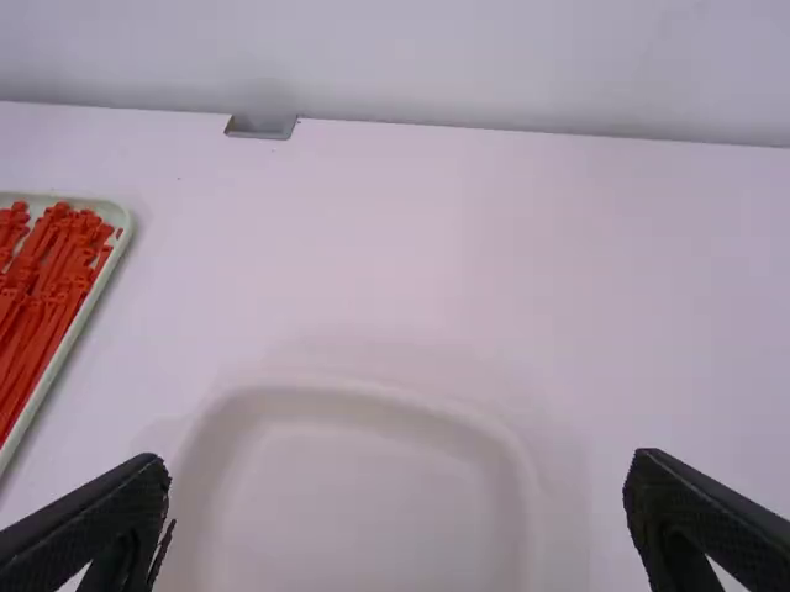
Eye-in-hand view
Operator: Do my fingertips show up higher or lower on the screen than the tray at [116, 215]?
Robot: Lower.
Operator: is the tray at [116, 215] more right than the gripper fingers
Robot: No.
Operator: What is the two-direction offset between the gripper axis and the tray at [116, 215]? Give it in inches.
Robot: left by 9.1, then down by 1.4
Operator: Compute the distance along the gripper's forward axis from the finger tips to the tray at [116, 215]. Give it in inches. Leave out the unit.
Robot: 12.2
